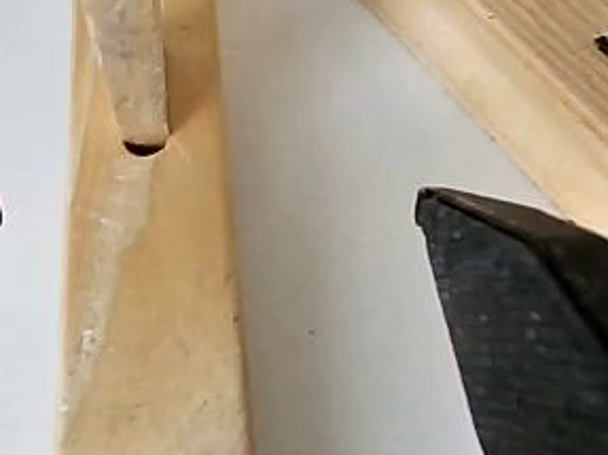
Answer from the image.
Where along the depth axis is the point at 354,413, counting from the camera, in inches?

5.5 in

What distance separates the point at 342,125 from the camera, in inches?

6.7 in

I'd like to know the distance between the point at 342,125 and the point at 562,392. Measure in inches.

4.3 in

